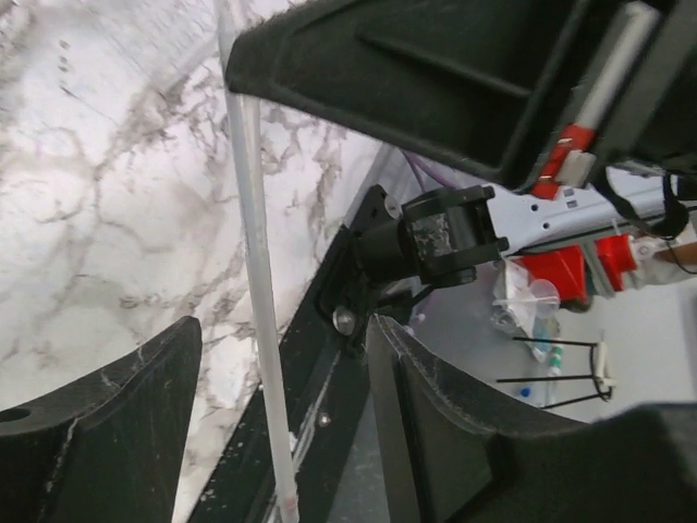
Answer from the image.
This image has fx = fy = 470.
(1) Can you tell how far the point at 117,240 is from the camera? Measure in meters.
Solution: 0.310 m, roughly.
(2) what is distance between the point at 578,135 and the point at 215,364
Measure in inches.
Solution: 11.7 in or so.
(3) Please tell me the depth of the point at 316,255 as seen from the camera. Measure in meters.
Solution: Depth: 0.469 m.
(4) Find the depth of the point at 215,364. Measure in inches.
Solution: About 13.8 in from the camera.
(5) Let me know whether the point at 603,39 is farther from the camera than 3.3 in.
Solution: yes
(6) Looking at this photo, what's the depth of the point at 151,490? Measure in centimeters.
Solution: Somewhere near 9.4 cm.
